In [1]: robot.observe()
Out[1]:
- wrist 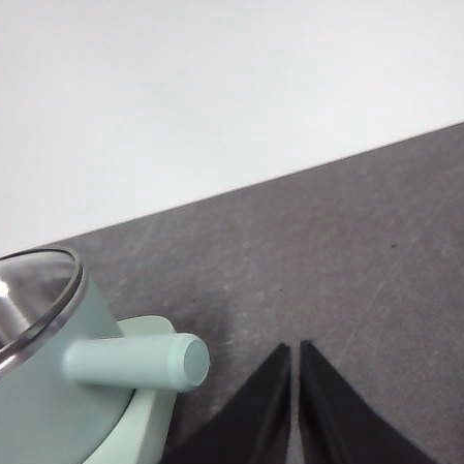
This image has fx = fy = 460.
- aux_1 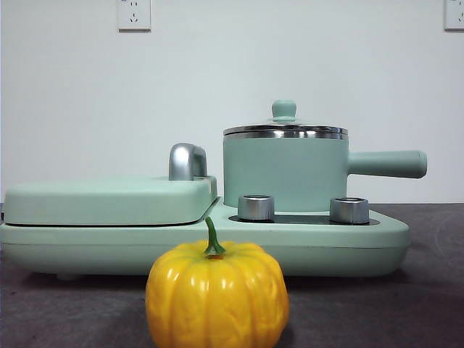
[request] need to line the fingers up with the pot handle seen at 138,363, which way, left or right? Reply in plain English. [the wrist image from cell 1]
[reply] Going by the photo, left.
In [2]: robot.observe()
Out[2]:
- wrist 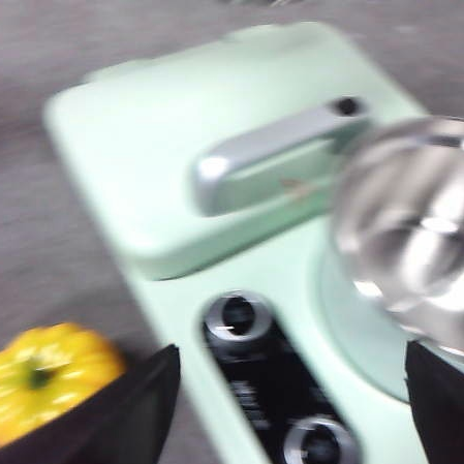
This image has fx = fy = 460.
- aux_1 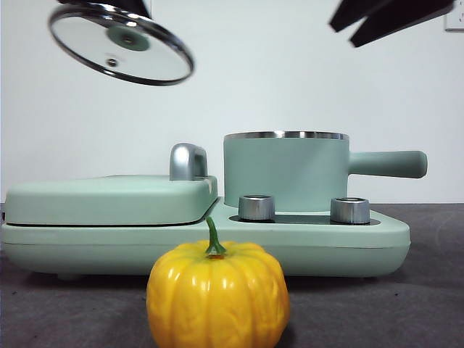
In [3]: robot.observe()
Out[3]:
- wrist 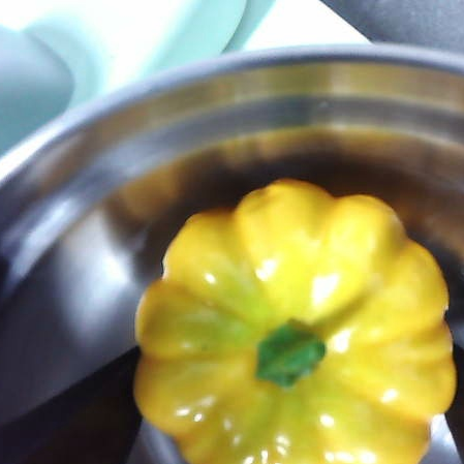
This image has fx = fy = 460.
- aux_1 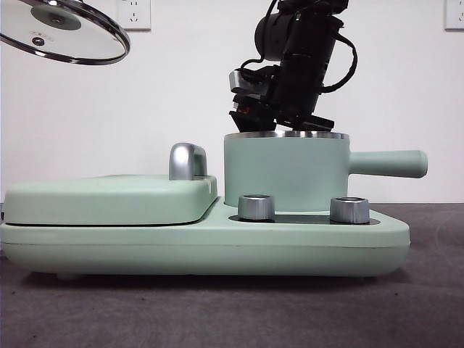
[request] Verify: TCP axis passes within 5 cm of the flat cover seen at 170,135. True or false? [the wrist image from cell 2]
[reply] false
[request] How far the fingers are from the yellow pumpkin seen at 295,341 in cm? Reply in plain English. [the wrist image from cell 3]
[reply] roughly 2.8 cm
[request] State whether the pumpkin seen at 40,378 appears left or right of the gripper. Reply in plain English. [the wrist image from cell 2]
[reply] Left, as far as I can tell.
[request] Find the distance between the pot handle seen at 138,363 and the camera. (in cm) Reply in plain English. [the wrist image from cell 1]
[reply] About 25.6 cm.
